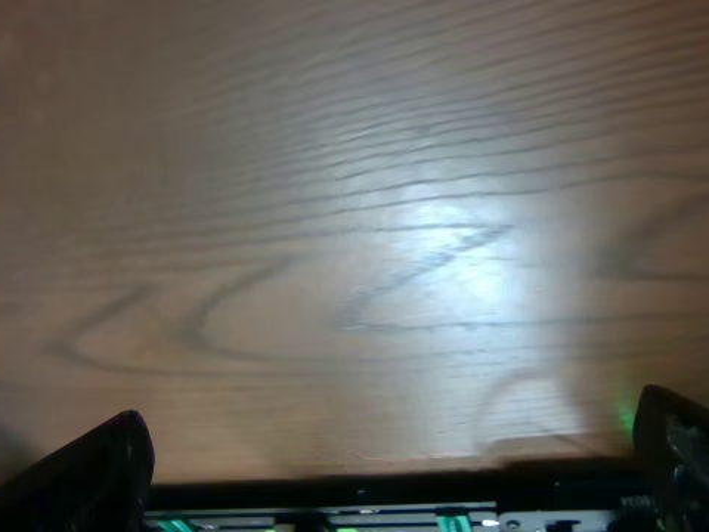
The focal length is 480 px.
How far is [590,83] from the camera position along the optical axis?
0.172m

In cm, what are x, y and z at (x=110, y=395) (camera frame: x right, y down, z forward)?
(-17.1, 9.1, 34.4)

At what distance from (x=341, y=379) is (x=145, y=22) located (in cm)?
20.8

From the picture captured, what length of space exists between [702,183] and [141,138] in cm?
24.0

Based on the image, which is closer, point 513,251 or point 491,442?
point 513,251

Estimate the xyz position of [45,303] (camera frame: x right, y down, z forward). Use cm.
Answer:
(-18.5, 2.2, 29.4)

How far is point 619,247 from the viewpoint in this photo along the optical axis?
211 millimetres

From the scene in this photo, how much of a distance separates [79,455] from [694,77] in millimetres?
211

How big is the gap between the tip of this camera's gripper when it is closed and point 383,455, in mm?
266

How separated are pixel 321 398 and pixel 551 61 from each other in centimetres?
23.1

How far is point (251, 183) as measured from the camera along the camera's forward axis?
22.2 cm

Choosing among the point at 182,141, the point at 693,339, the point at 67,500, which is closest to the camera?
the point at 67,500

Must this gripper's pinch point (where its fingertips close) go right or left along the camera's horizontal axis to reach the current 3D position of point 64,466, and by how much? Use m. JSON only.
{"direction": "left", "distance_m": 0.047}

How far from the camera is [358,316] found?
261 millimetres

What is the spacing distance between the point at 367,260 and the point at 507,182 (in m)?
0.077

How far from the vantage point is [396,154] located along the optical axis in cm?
20.2

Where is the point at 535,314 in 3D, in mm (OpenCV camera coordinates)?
(93, 25, 241)

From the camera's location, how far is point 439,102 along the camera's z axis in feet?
0.609

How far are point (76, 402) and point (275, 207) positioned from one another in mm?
244

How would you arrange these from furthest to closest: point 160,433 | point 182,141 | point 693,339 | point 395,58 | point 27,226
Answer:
1. point 160,433
2. point 27,226
3. point 693,339
4. point 182,141
5. point 395,58

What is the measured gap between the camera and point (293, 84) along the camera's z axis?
0.192 metres

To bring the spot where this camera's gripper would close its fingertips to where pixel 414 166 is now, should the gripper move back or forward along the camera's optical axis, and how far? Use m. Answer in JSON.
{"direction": "forward", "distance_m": 0.109}

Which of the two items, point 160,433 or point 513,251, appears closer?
point 513,251

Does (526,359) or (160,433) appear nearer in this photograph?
(526,359)

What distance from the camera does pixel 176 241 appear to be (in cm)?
24.9

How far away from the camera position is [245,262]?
9.85 inches

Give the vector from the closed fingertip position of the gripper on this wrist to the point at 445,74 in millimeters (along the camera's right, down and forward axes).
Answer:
(30, -107, 84)
